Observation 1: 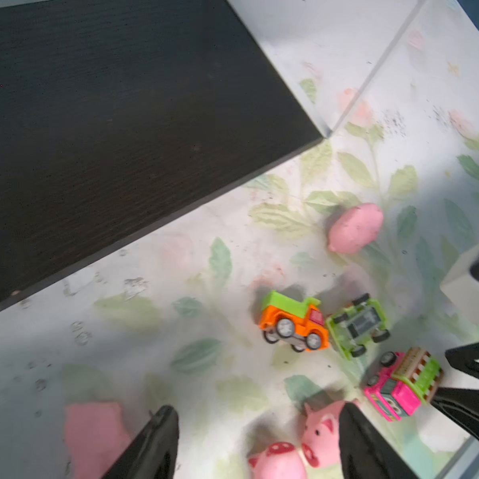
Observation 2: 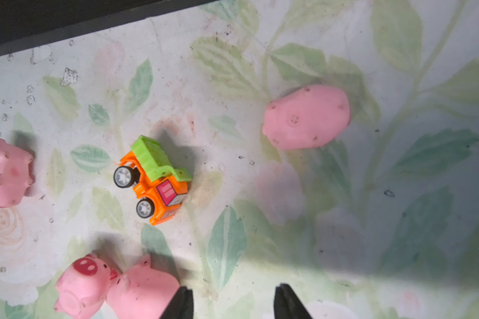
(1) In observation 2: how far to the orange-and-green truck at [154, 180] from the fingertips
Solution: 3.0 inches
